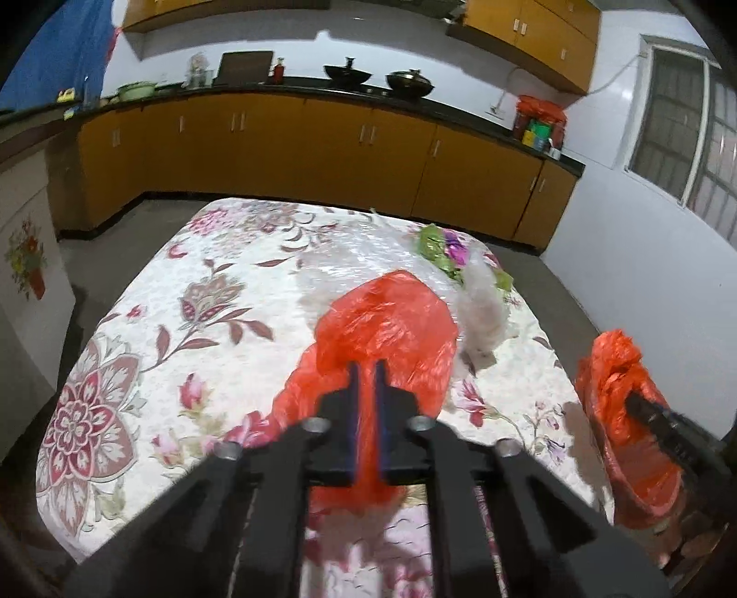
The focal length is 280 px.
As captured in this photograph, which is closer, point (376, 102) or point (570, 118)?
point (376, 102)

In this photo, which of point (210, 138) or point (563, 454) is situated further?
point (210, 138)

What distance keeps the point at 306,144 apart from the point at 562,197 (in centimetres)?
179.1

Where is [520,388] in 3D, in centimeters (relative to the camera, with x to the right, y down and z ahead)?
(16.3, 9.3, 25.8)

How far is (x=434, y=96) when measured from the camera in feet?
5.437

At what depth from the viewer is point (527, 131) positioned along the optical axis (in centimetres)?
163.0

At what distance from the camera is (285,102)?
122.8 cm

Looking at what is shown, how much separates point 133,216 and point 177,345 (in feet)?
5.795

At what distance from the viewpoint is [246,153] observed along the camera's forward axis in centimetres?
139.1

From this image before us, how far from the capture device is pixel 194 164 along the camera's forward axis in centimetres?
137.7

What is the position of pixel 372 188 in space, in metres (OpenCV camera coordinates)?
(0.036, -0.669, 1.606)

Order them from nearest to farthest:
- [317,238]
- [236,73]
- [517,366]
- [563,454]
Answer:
[563,454] → [517,366] → [317,238] → [236,73]

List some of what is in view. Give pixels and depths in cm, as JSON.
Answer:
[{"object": "floral tablecloth", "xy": [152, 322], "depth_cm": 22.5}, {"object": "red plastic bag", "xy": [387, 331], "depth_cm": 12.9}]

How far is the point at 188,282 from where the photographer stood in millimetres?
282

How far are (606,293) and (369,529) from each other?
1.892 m

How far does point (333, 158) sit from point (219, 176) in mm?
716

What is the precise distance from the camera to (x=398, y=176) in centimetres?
156.0

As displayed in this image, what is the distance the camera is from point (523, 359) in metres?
0.292
